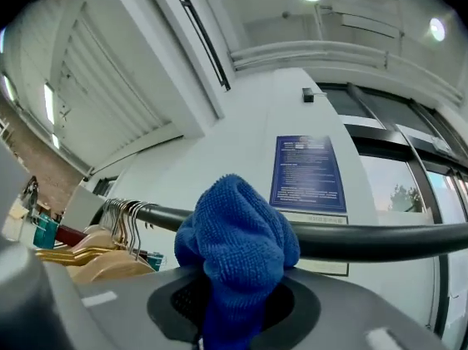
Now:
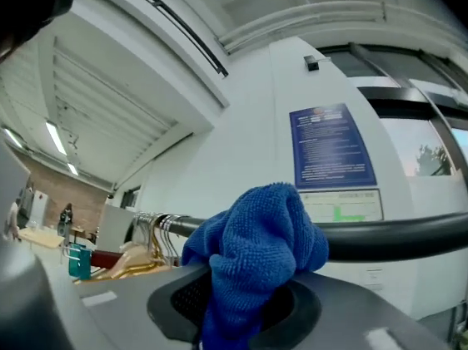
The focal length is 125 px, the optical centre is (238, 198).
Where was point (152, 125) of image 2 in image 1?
[145, 119]
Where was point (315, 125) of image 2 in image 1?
[298, 152]
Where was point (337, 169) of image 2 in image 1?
[311, 193]
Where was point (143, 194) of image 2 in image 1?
[118, 186]
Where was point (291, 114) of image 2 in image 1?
[278, 138]
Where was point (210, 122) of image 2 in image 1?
[202, 130]
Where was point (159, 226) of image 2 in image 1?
[128, 212]
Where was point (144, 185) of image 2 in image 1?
[121, 177]
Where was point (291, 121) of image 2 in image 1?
[276, 144]
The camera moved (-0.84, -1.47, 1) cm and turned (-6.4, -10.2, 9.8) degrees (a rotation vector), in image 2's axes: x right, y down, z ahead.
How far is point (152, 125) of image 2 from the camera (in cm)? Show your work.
Match in image 1: (145, 119)
Lens distortion: too large to triangulate
Depth by eye ≈ 125.4 cm
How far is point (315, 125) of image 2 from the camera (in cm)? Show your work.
Match in image 1: (298, 152)
Lens distortion: too large to triangulate
Depth by eye ≈ 47.6 cm
